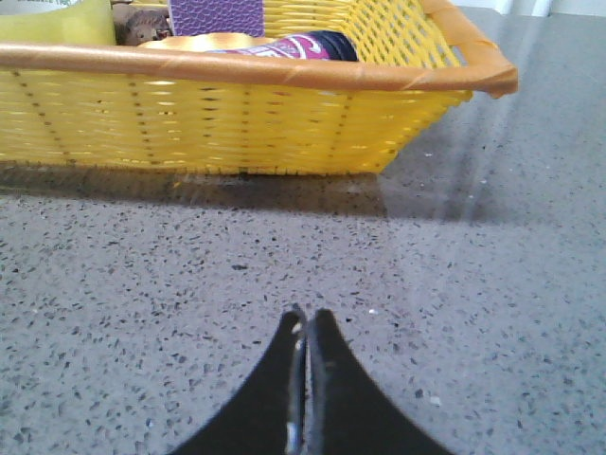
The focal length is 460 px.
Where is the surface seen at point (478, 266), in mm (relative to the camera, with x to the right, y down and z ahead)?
(74, 21, 199)

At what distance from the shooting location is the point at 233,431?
2.70 inches

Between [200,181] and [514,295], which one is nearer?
[514,295]

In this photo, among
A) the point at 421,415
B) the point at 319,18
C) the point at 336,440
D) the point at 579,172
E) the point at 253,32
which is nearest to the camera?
the point at 336,440

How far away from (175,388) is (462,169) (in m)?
0.193

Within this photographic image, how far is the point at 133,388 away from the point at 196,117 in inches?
4.04

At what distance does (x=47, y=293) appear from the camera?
17.1 cm

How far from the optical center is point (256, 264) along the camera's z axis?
0.191m

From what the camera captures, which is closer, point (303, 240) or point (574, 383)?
point (574, 383)

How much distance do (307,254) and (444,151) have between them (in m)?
0.129

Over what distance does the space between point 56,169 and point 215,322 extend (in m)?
0.131

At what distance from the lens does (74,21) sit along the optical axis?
26.1cm

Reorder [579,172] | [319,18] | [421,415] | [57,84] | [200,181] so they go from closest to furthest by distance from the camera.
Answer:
[421,415] → [57,84] → [200,181] → [579,172] → [319,18]

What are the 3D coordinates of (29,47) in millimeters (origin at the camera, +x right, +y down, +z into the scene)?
(-95, -58, 160)

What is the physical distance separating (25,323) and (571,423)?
18.2 cm

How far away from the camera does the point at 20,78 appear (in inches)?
6.68

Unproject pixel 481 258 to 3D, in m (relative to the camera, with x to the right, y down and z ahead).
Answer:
(0.077, 0.018, 0.204)

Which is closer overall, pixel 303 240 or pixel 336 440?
pixel 336 440

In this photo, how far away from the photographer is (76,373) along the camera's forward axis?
0.147 m

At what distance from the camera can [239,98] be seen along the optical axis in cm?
17.5

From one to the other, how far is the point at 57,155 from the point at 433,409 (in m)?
0.193

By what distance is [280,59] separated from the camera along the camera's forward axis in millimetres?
164

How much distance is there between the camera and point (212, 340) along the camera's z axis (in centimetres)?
16.0
